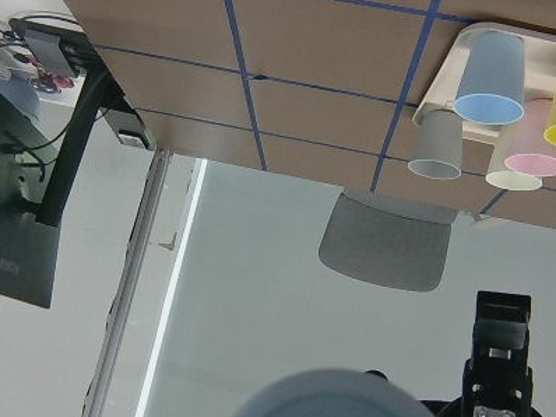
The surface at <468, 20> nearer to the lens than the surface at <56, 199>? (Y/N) Y
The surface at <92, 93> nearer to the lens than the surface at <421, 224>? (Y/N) Y
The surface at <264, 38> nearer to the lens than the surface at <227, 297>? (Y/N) Y
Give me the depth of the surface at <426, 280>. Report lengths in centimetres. 211.7
